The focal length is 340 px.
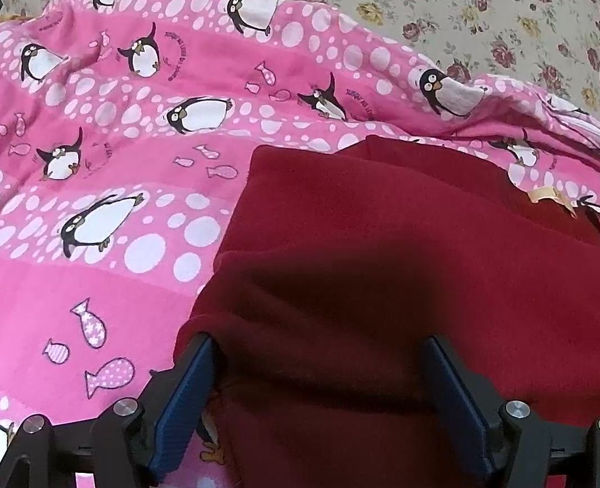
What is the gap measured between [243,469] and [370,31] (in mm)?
298

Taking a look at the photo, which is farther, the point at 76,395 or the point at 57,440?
the point at 76,395

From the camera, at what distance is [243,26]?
263mm

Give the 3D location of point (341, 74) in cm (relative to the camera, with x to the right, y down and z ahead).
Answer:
(3.4, -14.7, 27.1)

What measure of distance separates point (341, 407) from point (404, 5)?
1.095ft

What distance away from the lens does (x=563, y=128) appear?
0.24 m

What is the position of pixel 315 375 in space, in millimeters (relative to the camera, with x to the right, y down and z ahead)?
(5, 43, 106)

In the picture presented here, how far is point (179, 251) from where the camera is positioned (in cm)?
15.4

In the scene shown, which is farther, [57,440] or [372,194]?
[372,194]

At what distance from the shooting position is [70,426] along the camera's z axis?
0.216 ft

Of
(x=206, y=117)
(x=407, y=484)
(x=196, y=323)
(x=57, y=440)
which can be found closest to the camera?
(x=57, y=440)

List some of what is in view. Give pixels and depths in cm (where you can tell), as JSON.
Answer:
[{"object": "dark red fleece garment", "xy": [436, 293]}, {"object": "tan neck label", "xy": [547, 196], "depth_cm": 22.1}, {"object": "pink penguin blanket", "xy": [45, 204], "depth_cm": 18.9}]

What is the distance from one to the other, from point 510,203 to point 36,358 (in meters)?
0.28

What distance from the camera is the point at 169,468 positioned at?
0.07 meters

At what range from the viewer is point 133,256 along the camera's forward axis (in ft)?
0.48

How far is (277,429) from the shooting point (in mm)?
99

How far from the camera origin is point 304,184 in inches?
6.42

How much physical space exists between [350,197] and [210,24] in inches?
9.38
